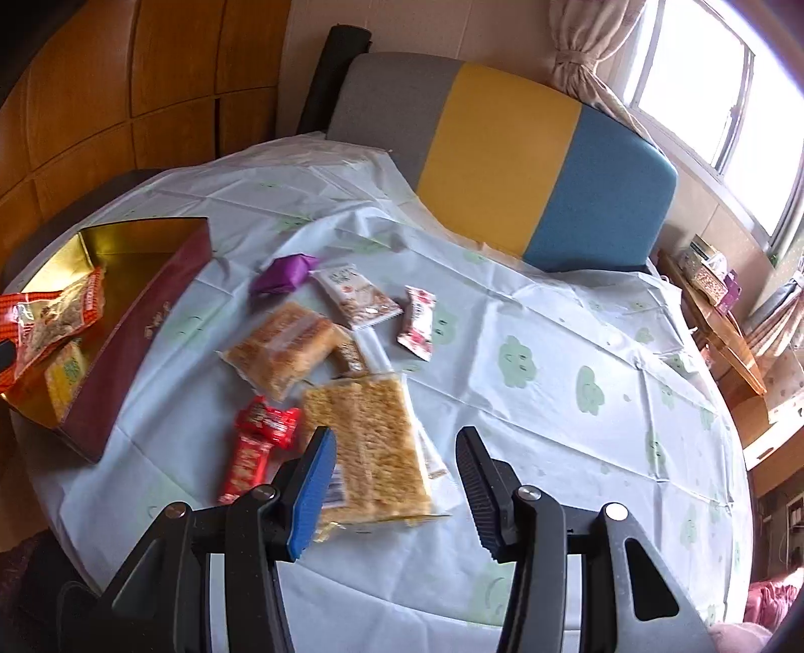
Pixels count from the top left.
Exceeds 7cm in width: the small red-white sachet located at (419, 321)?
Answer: no
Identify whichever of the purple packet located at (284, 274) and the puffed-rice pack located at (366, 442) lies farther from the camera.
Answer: the purple packet
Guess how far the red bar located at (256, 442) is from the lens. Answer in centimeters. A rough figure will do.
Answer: around 18cm
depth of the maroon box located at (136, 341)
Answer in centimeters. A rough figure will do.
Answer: around 19cm
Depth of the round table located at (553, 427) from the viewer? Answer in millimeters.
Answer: around 256mm
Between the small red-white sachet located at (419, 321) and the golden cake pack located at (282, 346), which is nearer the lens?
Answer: the golden cake pack
